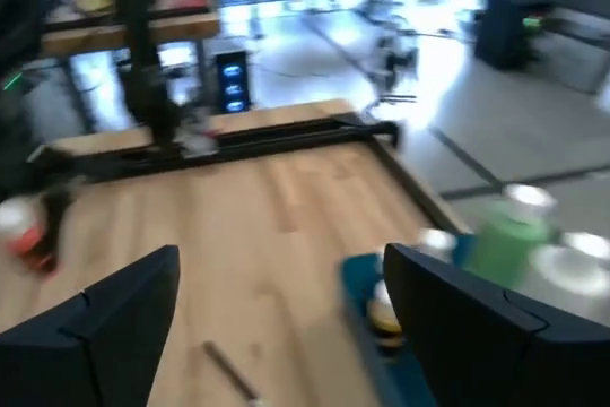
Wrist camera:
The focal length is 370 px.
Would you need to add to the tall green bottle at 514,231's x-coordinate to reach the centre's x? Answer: no
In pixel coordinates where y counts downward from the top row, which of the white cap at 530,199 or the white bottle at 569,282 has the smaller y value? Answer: the white cap
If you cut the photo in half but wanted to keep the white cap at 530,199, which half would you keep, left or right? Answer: right
